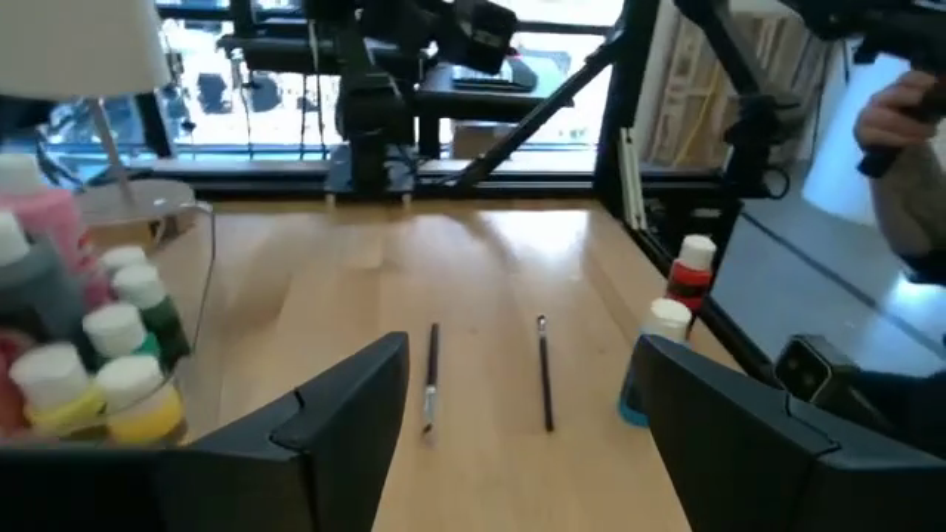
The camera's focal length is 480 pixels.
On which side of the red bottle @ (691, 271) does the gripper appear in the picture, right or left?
left
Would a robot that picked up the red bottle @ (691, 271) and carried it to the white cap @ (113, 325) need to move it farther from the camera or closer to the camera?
closer
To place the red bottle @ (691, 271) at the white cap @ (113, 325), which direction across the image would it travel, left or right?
left
